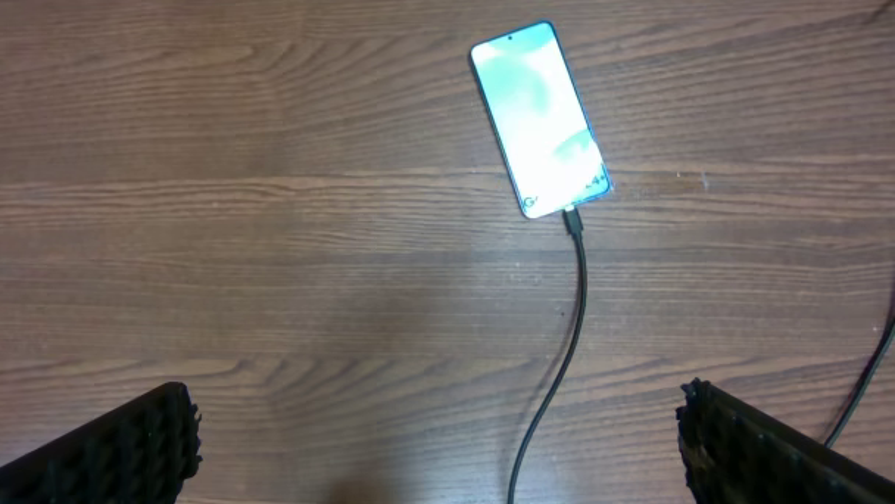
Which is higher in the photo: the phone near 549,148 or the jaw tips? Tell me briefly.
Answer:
In the photo, the phone near 549,148 appears higher than the jaw tips.
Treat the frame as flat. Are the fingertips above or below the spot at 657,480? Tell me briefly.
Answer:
In the frame, the fingertips are above the spot at 657,480.
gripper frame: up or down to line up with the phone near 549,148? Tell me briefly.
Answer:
The gripper should go down.
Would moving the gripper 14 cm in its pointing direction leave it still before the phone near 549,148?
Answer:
Yes.
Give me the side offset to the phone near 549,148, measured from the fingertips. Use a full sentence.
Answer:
The lateral offset of the phone near 549,148 from the gripper fingertips is 10.4 cm to the right.
